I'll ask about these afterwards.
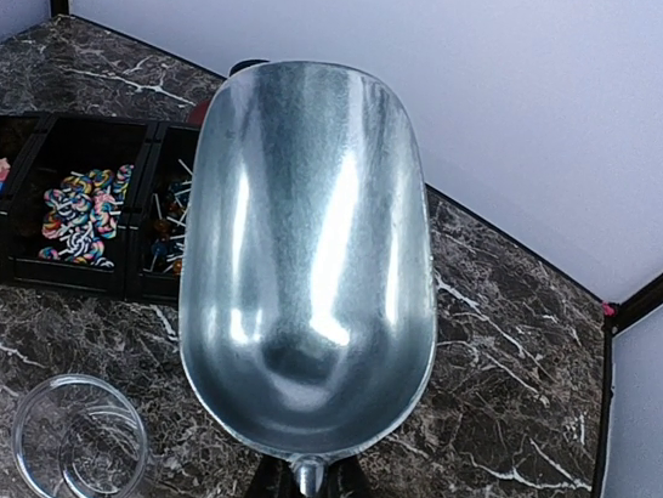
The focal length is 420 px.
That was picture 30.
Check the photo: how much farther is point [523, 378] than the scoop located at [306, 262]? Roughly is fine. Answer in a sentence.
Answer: Compared with the scoop located at [306, 262], point [523, 378] is farther from the lens by 321 mm.
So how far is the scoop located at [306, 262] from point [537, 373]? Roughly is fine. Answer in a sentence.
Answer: Measured in 3D, the distance from the scoop located at [306, 262] to point [537, 373] is 442 mm.
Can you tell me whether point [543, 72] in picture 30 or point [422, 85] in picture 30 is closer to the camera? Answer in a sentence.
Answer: Of point [543, 72] in picture 30 and point [422, 85] in picture 30, the one in front from the camera's view is point [543, 72] in picture 30.
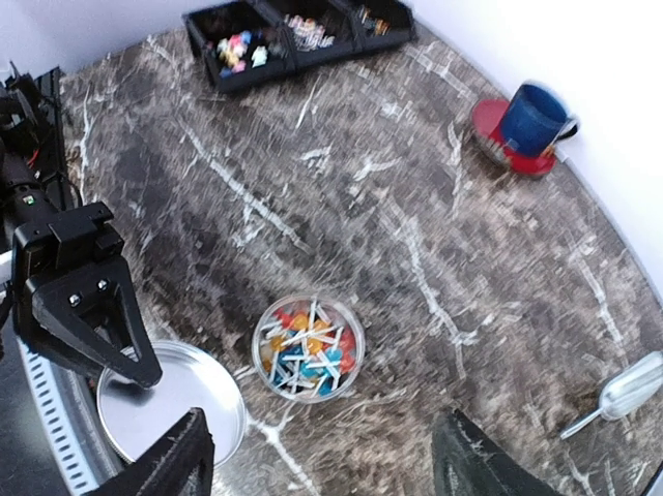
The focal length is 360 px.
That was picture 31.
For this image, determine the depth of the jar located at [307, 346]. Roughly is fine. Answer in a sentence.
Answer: The depth of the jar located at [307, 346] is 297 mm.
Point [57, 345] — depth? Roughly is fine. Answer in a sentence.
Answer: Measured from the camera, point [57, 345] is 160 mm away.
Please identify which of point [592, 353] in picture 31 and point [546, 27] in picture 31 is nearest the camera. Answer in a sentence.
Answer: Measured from the camera, the closer of point [592, 353] in picture 31 and point [546, 27] in picture 31 is point [592, 353] in picture 31.
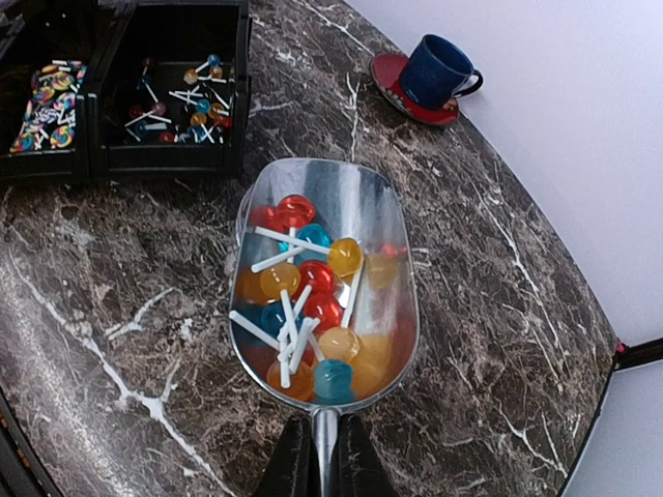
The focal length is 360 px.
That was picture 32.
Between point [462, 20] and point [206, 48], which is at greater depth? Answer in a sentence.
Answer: Looking at point [462, 20] and point [206, 48], the one further back is point [462, 20].
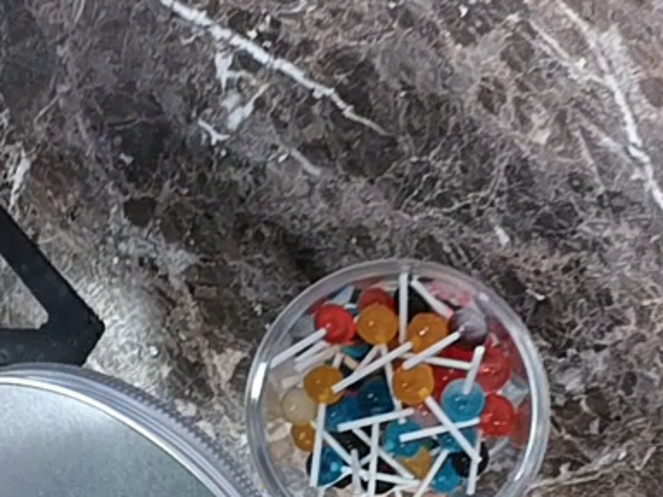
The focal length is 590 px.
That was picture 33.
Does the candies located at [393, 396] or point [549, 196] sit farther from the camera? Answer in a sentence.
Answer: Checking the candies located at [393, 396] against point [549, 196], the farther from the camera turns out to be point [549, 196].
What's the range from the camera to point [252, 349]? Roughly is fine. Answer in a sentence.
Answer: Seen from the camera, point [252, 349] lies at a depth of 255 mm.
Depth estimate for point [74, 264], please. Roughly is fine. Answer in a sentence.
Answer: The scene depth at point [74, 264] is 272 mm.
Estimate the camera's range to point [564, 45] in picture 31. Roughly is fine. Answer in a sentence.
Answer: Point [564, 45] in picture 31 lies at roughly 408 mm from the camera.
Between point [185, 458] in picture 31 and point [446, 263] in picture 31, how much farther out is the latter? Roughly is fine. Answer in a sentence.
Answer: From the viewpoint, point [446, 263] in picture 31 is farther than point [185, 458] in picture 31 by approximately 324 mm.
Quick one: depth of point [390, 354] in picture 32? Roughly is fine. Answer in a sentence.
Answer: The range from the camera to point [390, 354] in picture 32 is 116 mm.
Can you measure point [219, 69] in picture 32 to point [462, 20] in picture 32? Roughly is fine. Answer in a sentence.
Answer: The distance separating point [219, 69] in picture 32 and point [462, 20] in picture 32 is roughly 416 mm.
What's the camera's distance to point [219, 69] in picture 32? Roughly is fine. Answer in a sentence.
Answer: Point [219, 69] in picture 32 lies at roughly 328 mm from the camera.
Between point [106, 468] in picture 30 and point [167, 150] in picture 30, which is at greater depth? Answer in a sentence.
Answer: Of point [106, 468] in picture 30 and point [167, 150] in picture 30, the more remote from the camera is point [167, 150] in picture 30.
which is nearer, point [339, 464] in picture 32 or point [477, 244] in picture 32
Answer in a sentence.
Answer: In the comparison between point [339, 464] in picture 32 and point [477, 244] in picture 32, the closer to the camera is point [339, 464] in picture 32.
